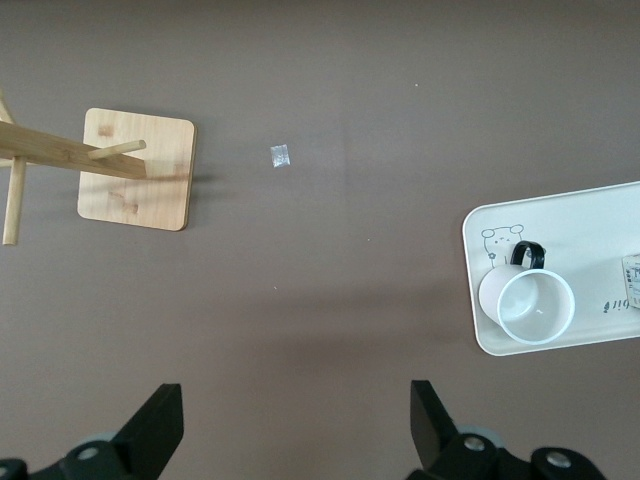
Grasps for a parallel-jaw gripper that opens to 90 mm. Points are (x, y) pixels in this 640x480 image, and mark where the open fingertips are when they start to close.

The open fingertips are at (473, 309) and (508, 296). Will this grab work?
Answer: Yes

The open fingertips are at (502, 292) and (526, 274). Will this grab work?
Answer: No

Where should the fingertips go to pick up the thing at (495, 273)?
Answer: [[533, 285], [558, 270]]

